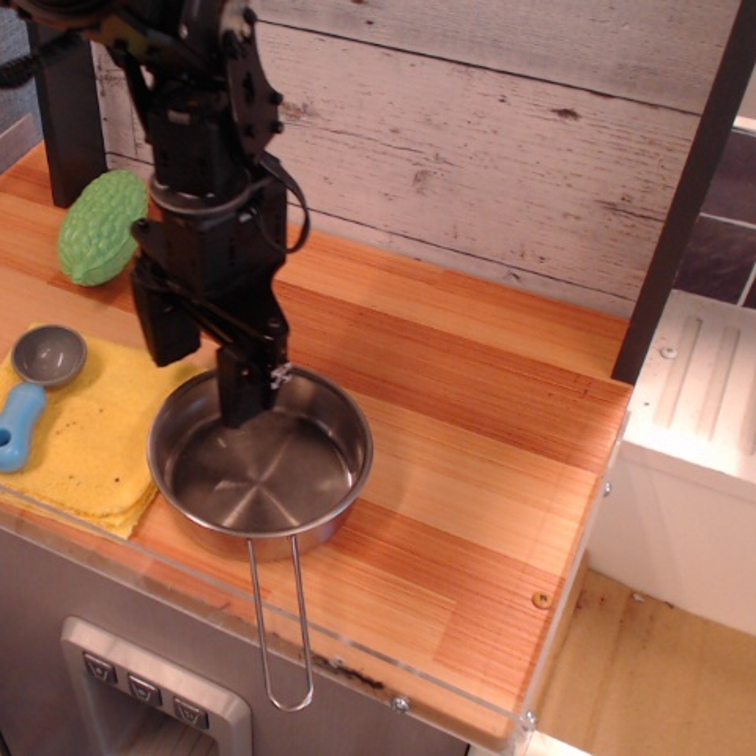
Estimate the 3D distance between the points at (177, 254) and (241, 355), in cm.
5.0
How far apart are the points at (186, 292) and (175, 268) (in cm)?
1.1
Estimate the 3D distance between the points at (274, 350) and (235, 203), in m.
0.06
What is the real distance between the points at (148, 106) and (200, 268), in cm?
6.8
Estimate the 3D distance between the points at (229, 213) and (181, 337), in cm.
10.0
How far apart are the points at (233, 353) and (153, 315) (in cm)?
6.6
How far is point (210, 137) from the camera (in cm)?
34.7
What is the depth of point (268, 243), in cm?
40.2
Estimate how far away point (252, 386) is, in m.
0.42
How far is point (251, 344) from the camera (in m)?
0.39
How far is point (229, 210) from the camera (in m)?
0.37
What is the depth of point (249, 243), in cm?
39.4
